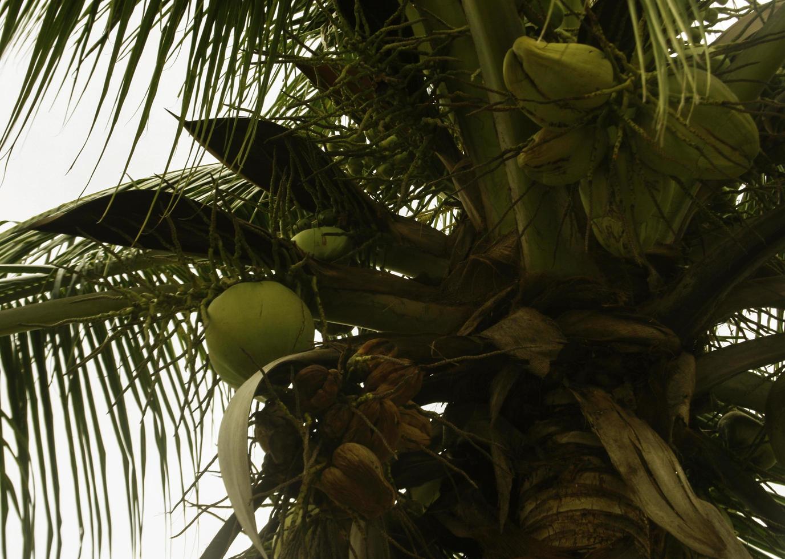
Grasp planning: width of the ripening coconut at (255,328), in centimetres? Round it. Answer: Somewhere near 19 centimetres.
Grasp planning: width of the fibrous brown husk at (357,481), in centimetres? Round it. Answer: Somewhere near 10 centimetres.
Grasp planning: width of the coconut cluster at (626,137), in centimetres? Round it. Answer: Somewhere near 39 centimetres.
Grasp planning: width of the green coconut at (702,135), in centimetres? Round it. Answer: Somewhere near 20 centimetres.
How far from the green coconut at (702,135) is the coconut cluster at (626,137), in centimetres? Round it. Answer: Roughly 12 centimetres.
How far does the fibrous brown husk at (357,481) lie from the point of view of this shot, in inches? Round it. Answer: Approximately 84 inches.
